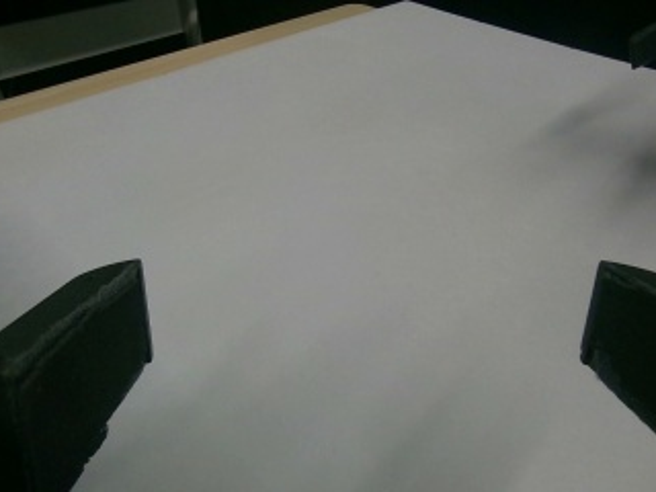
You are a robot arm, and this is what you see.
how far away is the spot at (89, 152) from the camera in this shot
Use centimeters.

Around 35.2 centimeters.

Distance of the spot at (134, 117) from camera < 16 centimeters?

Nope.

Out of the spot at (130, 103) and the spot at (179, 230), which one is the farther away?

The spot at (130, 103).

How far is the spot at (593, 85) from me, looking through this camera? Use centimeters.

Around 45.3 centimeters.

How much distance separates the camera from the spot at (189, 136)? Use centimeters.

Around 37.3 centimeters.

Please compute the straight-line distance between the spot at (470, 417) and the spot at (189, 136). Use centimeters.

Around 30.1 centimeters.

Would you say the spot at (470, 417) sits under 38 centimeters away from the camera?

Yep.

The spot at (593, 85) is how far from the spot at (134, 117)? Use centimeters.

Around 45.0 centimeters.

